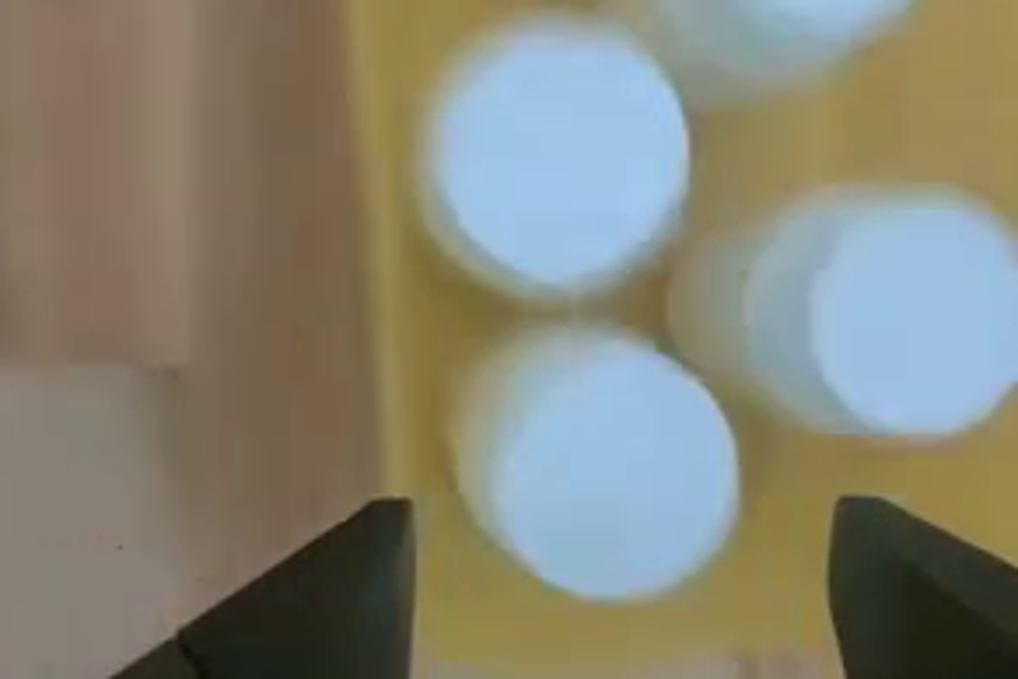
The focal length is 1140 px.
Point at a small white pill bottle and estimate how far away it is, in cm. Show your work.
Position in the image: (858, 306)
Edge pixels: (853, 190), (853, 435)
Apparent span = 435 - 190 = 245 px
True span ≈ 3.7 cm
Distance from the camera = focal length × true span / apparent span = 1140 × 3.7 / 245 = 17.2 cm
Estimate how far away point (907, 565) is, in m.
0.089
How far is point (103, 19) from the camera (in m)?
0.218
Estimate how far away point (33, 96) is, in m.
0.217
